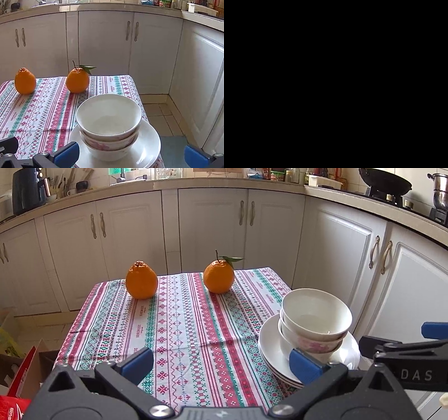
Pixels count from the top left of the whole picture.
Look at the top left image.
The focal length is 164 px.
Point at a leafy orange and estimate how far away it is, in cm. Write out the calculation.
Pixel: (77, 81)
Opposite edges: (73, 93), (83, 65)
Apparent size = sqrt((83 - 73)^2 + (93 - 65)^2) = 30 px
Physical size: about 9.5 cm
Distance = focal length * physical size / apparent size = 164 * 9.5 / 30 = 51.9 cm
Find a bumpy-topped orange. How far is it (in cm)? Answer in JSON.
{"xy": [25, 81], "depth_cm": 45.4}
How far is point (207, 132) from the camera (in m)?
0.880
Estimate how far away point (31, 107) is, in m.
0.439
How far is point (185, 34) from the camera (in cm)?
106.7
